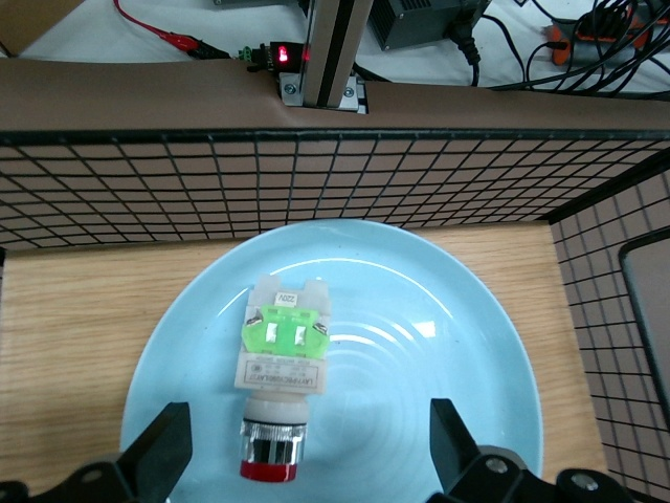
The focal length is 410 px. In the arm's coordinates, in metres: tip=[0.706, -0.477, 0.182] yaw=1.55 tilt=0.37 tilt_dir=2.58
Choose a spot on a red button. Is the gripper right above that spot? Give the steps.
Red button: pixel (280, 368)
Spot straight below the gripper: (310, 407)
Offset right in the picture ≈ -0.013 m
Offset up in the picture ≈ 0.017 m
Picture right, in the arm's axes = (cos(yaw), sin(yaw)) = (cos(1.55), sin(1.55)) = (0.021, 1.000)
Picture up, in the arm's axes = (-sin(yaw), cos(yaw)) = (-1.000, 0.021)
Move = offset right × picture right + offset up × picture up = -0.013 × (0.021, 1.000) + 0.017 × (-1.000, 0.021) = (-0.017, -0.013) m
Goal = tip + move = (0.706, -0.477) + (-0.017, -0.013) = (0.689, -0.490) m
Length of the move = √((-0.017)² + (-0.013)²) = 0.021 m
Lined up (within 0.02 m)? 0.021 ≥ 0.02, so no
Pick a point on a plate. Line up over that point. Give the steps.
Plate: pixel (429, 335)
Spot straight below the gripper: (310, 407)
Offset right in the picture ≈ 0.064 m
Offset up in the picture ≈ 0.030 m
Picture right, in the arm's axes = (cos(yaw), sin(yaw)) = (cos(1.55), sin(1.55)) = (0.021, 1.000)
Picture up, in the arm's axes = (-sin(yaw), cos(yaw)) = (-1.000, 0.021)
Move = offset right × picture right + offset up × picture up = 0.064 × (0.021, 1.000) + 0.030 × (-1.000, 0.021) = (-0.029, 0.065) m
Goal = tip + move = (0.706, -0.477) + (-0.029, 0.065) = (0.677, -0.412) m
Length of the move = √((-0.029)² + 0.065²) = 0.071 m
Lined up before the move (within 0.02 m)? 0.071 ≥ 0.02, so no
